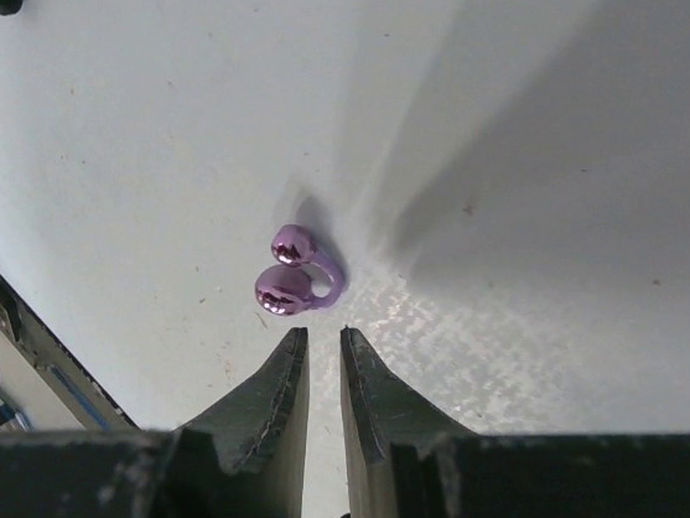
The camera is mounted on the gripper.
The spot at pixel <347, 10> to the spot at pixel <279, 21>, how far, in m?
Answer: They're about 0.021 meters apart.
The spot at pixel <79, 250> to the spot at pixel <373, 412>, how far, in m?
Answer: They're about 0.256 meters apart.
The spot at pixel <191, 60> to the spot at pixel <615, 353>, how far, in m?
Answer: They're about 0.138 meters apart.
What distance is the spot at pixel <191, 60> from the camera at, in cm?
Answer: I'd estimate 15.8 centimeters.
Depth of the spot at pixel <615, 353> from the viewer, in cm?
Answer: Maybe 12.0 centimeters.
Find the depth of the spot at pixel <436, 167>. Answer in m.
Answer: I'd estimate 0.125 meters.
